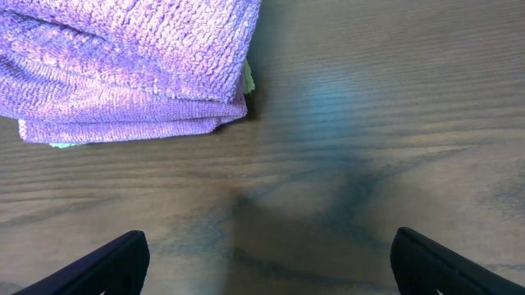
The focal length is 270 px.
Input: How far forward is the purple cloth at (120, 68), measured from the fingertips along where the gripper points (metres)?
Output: approximately 0.078 metres
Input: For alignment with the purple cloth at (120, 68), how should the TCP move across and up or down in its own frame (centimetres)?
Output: left: 7.7 centimetres, up: 4.8 centimetres
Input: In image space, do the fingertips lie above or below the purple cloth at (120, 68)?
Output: below
